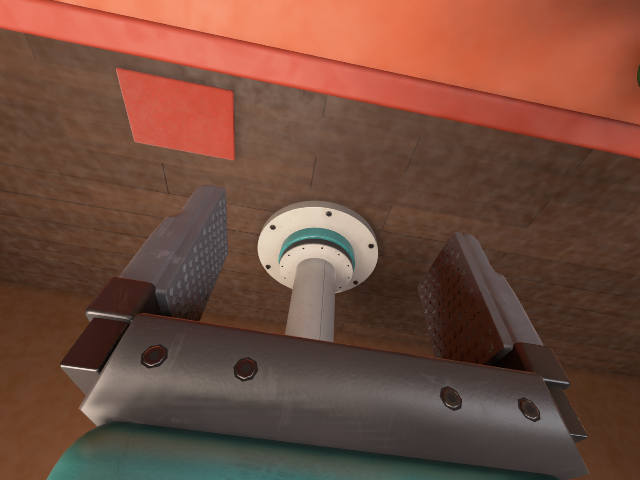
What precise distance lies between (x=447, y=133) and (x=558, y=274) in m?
0.941

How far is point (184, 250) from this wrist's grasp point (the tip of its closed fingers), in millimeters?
63

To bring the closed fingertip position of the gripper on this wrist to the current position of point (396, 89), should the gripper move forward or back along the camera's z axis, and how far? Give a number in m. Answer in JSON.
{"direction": "forward", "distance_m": 0.093}

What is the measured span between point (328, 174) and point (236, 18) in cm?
90.7

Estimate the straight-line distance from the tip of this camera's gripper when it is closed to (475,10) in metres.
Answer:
0.191

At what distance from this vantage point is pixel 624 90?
0.718ft

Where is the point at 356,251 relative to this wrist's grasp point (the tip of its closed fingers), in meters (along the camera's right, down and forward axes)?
(0.154, 0.049, 1.159)

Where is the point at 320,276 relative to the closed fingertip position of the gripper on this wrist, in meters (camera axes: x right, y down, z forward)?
(-0.004, 0.138, 0.998)

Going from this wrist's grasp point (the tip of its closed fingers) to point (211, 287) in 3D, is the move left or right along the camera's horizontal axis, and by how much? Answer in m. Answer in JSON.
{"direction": "left", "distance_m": 0.049}

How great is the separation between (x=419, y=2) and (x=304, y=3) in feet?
0.248

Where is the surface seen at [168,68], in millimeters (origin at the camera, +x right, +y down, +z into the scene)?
(-463, -524, 900)

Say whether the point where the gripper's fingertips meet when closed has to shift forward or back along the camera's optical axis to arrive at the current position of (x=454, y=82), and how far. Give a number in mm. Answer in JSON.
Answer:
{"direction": "forward", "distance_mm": 91}

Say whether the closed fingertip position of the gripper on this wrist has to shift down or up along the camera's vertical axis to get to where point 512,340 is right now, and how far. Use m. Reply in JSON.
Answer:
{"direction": "down", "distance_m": 0.028}

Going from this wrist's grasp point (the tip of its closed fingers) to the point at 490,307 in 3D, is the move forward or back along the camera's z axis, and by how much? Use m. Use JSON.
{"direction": "back", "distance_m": 0.038}

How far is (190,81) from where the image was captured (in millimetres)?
921

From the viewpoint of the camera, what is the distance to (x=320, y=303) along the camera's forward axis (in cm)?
103.8

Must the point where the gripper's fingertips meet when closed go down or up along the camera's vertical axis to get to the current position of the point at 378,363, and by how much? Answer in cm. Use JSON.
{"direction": "down", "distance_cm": 2.6}

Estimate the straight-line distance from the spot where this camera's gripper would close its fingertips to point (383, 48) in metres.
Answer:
0.165

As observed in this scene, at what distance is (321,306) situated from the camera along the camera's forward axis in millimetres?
1031

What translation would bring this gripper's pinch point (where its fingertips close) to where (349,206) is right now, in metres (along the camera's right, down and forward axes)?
(0.113, -0.137, 1.061)
